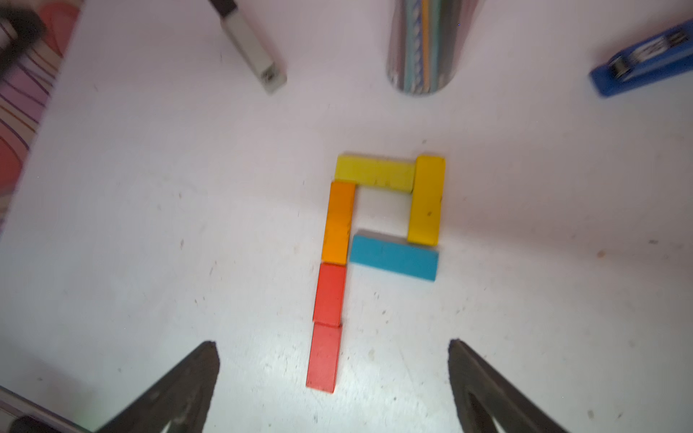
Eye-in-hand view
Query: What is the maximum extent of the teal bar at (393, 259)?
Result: around 9.1 centimeters
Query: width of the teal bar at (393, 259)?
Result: around 2.9 centimeters
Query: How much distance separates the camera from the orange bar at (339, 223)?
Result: around 27.7 centimeters
